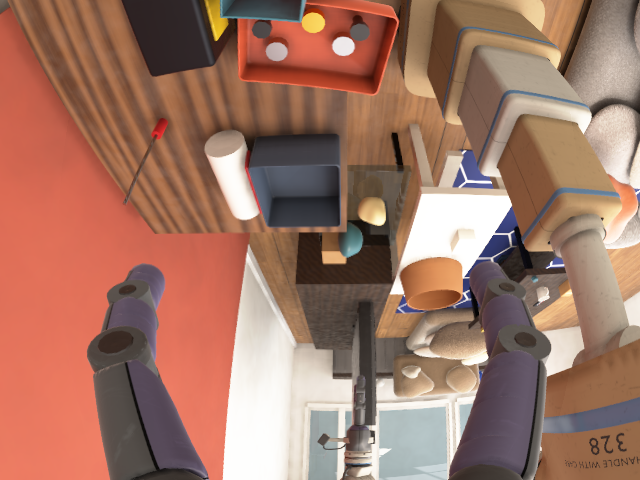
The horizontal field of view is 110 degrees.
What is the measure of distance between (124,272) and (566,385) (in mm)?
1107

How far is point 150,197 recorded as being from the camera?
81.1 cm

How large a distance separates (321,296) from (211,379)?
36.77 inches

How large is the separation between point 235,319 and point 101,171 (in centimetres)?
137.5

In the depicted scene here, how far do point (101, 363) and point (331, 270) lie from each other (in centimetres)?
201.2

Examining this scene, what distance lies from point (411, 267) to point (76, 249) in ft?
5.074

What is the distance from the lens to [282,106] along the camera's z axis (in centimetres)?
57.6

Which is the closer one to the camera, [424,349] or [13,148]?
[13,148]

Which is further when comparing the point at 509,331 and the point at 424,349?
the point at 424,349

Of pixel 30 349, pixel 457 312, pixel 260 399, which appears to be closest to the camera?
pixel 30 349

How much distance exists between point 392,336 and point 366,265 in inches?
123.06

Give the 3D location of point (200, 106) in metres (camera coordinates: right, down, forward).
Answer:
(-0.227, -0.254, 0.571)

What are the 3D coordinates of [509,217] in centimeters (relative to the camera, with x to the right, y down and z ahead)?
(136.3, -16.2, 212.9)

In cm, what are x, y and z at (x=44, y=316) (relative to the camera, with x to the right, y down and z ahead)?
(-61.1, 17.0, 54.8)

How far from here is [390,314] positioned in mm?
3924

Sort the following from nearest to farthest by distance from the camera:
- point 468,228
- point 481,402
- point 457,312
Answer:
point 481,402
point 468,228
point 457,312

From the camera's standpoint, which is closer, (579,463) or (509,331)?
(509,331)

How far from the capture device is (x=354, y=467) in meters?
0.572

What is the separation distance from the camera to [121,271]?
0.868 metres

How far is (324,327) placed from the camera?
2.807 metres

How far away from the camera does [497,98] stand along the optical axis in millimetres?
636

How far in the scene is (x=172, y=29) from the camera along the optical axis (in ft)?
1.046

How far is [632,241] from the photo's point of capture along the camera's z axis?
4.057ft
